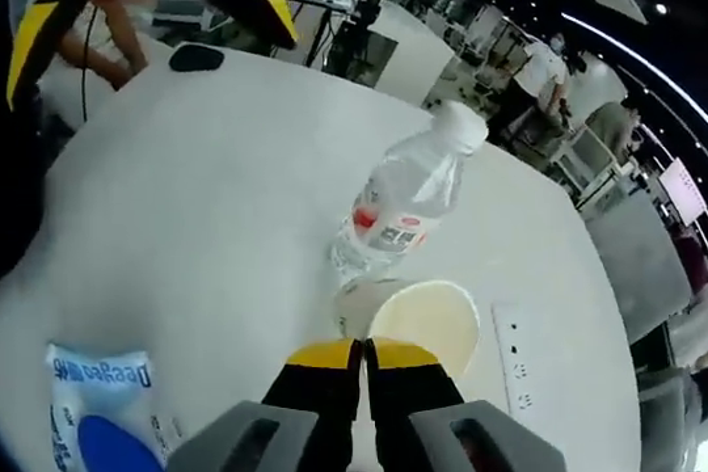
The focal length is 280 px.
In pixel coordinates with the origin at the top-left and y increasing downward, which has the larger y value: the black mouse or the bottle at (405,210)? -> the bottle
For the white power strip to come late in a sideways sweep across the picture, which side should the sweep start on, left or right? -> left
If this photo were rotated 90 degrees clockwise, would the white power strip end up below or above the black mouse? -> below
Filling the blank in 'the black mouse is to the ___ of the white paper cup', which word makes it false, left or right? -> right
